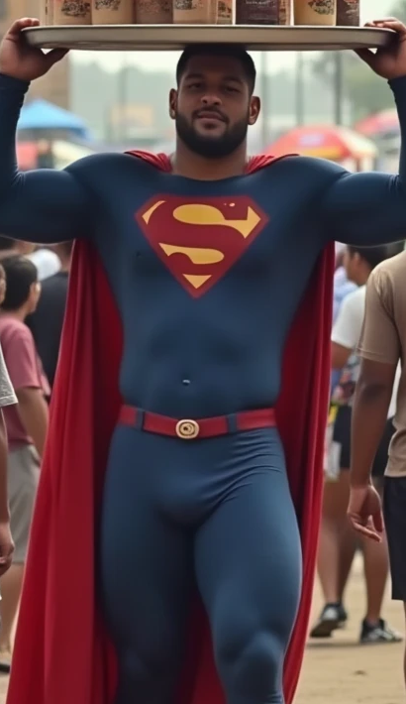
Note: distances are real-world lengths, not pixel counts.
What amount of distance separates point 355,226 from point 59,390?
0.86 metres

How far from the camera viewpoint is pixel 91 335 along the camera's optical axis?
6.11 metres

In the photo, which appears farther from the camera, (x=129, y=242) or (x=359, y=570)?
(x=359, y=570)

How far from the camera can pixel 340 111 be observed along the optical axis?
6499 centimetres

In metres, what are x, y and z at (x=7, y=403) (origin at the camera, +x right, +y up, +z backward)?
(-0.53, -0.14, -6.64)

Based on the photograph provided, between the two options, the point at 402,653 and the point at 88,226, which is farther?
the point at 402,653

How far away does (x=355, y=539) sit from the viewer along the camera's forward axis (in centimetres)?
1211

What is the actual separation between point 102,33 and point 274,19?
41cm

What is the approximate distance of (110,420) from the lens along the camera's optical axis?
242 inches

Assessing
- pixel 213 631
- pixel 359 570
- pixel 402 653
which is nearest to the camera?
pixel 213 631

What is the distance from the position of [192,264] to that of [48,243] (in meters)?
0.46

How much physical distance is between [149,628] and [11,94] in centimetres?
133

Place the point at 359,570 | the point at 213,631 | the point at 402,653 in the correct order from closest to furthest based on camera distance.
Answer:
the point at 213,631 → the point at 402,653 → the point at 359,570

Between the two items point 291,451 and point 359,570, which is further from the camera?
point 359,570

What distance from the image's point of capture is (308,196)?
5941mm

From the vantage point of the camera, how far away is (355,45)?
226 inches

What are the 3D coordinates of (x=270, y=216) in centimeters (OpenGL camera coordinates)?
(16, 33, -589)

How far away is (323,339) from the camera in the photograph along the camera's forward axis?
6.08 metres

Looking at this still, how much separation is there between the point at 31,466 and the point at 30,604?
447 cm

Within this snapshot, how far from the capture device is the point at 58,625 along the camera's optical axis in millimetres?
5965

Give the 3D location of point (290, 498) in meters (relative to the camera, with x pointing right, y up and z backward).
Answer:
(0.21, -0.36, -5.92)

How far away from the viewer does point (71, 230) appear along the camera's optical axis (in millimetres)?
6043

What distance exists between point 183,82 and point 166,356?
0.68 m
